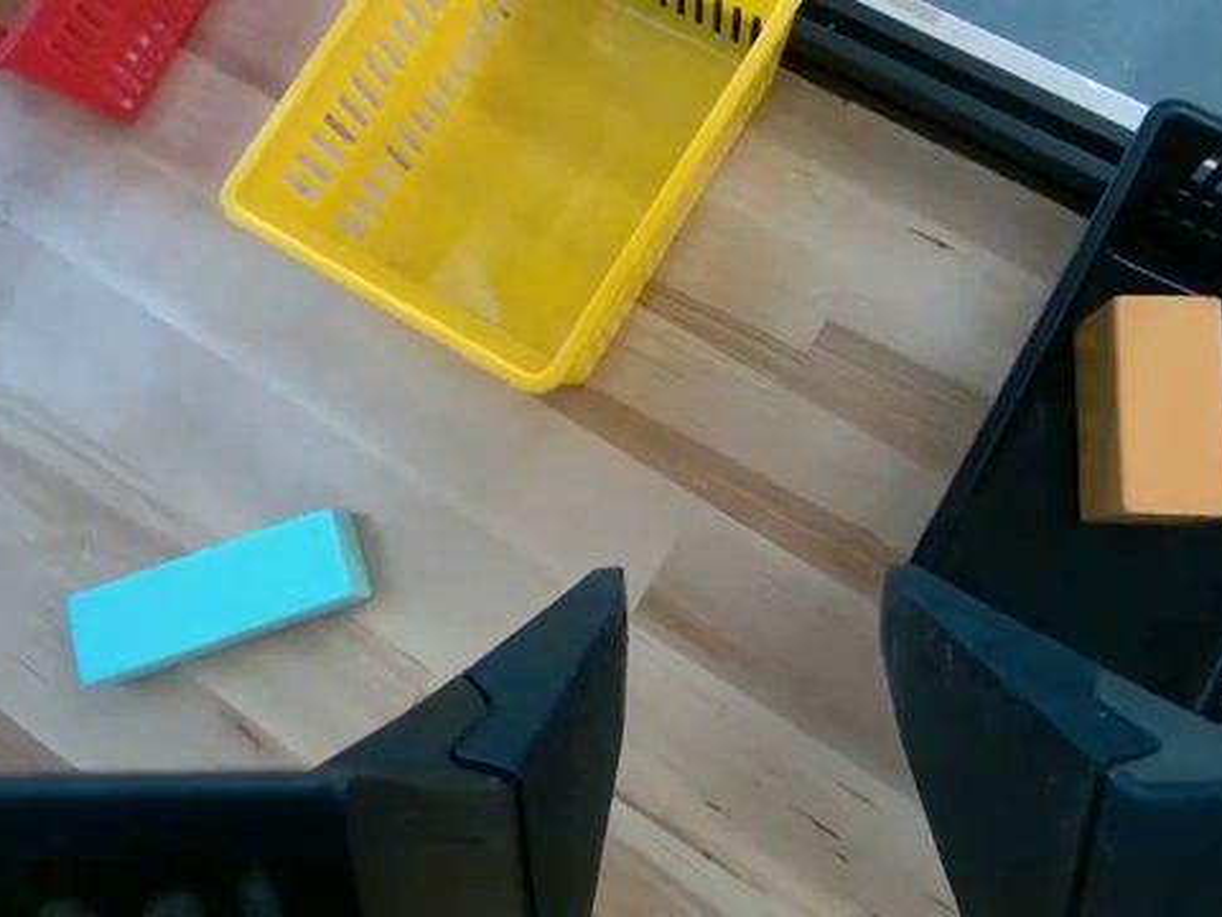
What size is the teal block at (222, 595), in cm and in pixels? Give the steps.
Real span ≈ 9.2 cm
Edges: (75, 645), (360, 550)
Apparent span = √((360 - 75)² + (645 - 550)²) = 300 px
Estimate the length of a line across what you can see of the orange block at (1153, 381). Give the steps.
Real span ≈ 6.2 cm
Edges: (1152, 296), (1157, 522)
Apparent span = √((1157 - 1152)² + (522 - 296)²) = 226 px
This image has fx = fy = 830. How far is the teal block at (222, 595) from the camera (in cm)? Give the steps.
Distance from the camera = focal length · real span / apparent span = 830 · 9.2 / 300 = 25.5 cm
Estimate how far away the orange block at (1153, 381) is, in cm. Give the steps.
Distance from the camera = focal length · real span / apparent span = 830 · 6.2 / 226 = 22.8 cm
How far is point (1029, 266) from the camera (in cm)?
26.2
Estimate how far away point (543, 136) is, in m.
0.282
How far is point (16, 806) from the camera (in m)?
0.035
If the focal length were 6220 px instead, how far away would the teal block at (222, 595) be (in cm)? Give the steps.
Distance from the camera = focal length · real span / apparent span = 6220 · 9.2 / 300 = 190.7 cm
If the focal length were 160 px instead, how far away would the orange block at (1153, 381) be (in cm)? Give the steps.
Distance from the camera = focal length · real span / apparent span = 160 · 6.2 / 226 = 4.4 cm
